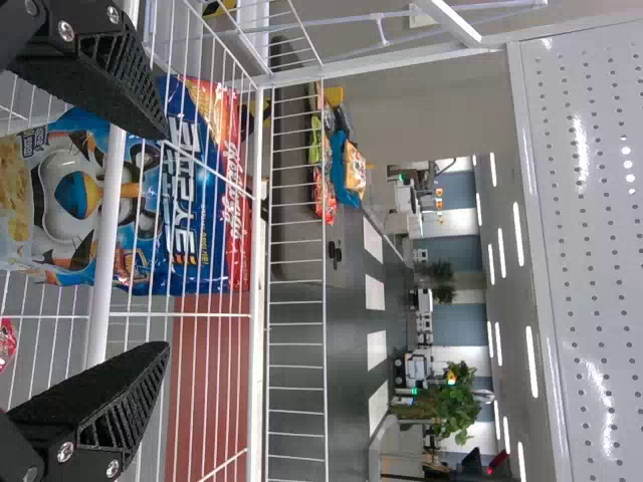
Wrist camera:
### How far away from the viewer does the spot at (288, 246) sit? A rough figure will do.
45 in

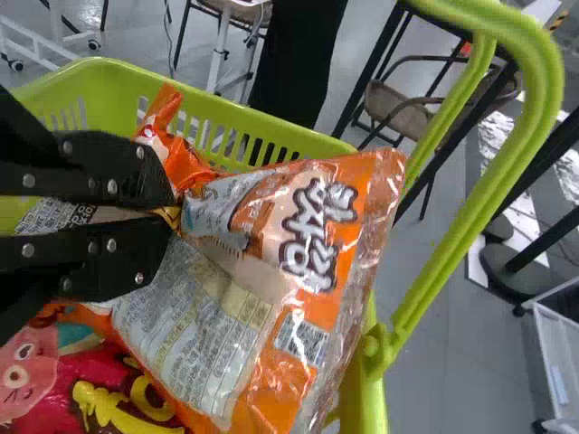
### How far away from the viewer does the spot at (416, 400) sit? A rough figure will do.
46 in

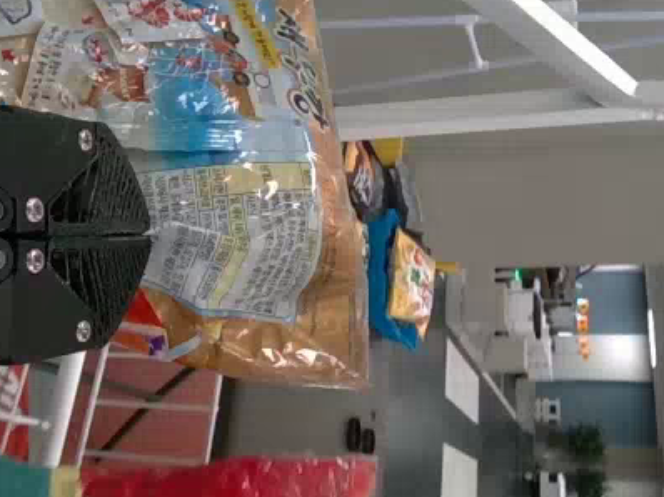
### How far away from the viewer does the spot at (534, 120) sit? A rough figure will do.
14 in

